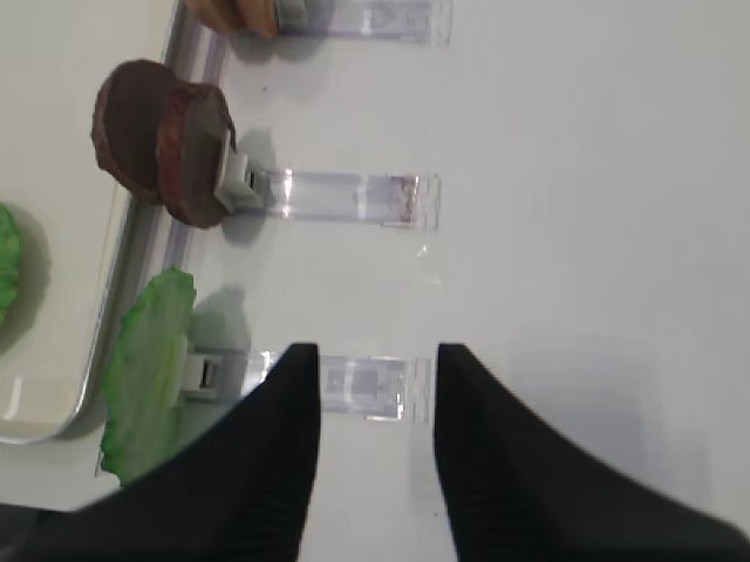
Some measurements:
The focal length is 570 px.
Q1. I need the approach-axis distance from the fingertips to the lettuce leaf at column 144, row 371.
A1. about 13.7 centimeters

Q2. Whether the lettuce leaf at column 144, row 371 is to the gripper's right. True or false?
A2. false

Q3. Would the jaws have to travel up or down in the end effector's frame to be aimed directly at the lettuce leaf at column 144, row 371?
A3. down

